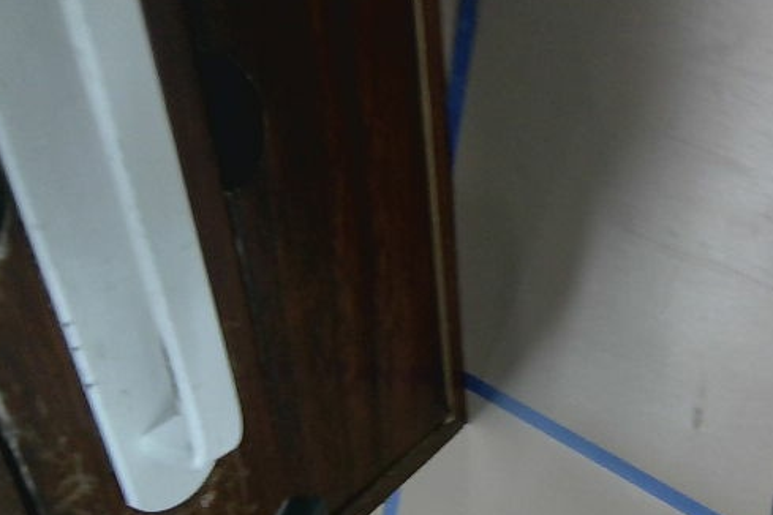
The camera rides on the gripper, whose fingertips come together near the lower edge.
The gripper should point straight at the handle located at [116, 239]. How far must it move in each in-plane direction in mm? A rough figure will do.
103 millimetres to the left, then 55 millimetres up
